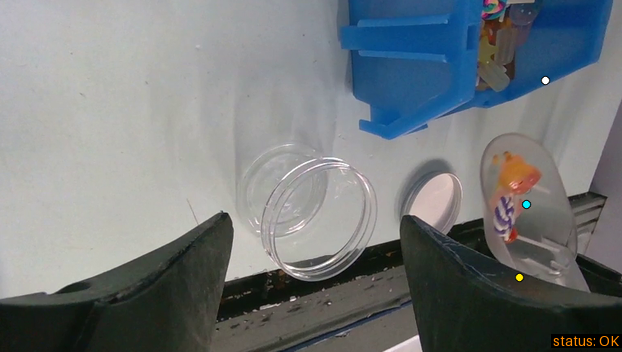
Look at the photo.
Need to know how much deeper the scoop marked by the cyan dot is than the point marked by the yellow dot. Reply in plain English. I'd say 14.4 cm.
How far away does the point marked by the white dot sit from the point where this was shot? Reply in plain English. The camera is 27.0 cm from the point marked by the white dot.
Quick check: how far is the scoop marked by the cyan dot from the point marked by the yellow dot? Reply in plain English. My estimate is 17.1 cm.
